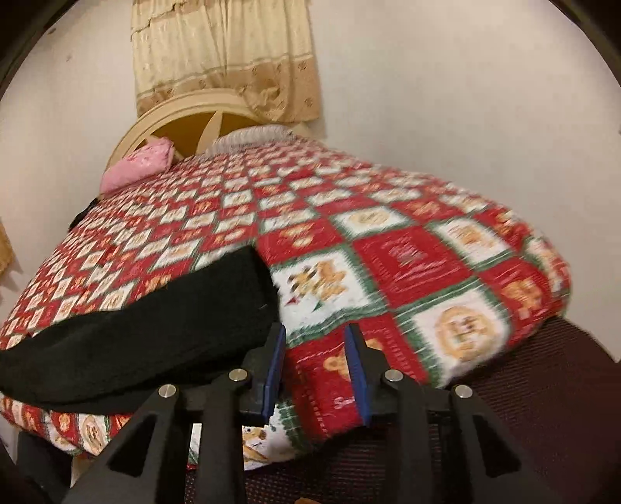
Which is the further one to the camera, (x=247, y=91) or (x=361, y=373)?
(x=247, y=91)

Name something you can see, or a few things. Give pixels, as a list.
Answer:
- beige curtain [228, 53]
- dark mesh chair [524, 407]
- pants [154, 321]

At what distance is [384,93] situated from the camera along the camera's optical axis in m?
1.36

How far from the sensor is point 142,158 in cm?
119.4

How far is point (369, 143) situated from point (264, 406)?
204.8 centimetres

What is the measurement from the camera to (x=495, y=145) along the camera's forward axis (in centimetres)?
78.6

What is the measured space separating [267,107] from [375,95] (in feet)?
2.73

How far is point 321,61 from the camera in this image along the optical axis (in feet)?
4.55

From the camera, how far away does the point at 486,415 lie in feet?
0.16

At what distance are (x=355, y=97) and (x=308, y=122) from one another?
1.546ft

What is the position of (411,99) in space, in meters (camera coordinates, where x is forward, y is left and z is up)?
(1.158, -0.636, 1.078)

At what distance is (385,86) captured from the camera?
1.31 meters

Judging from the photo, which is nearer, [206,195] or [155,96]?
[206,195]

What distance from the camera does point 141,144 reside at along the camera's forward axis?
136.1cm

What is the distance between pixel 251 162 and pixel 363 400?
982 millimetres

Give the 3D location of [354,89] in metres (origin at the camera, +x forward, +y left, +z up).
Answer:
(1.576, -0.346, 1.482)

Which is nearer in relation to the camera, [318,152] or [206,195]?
[206,195]

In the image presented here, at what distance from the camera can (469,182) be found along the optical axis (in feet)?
3.36
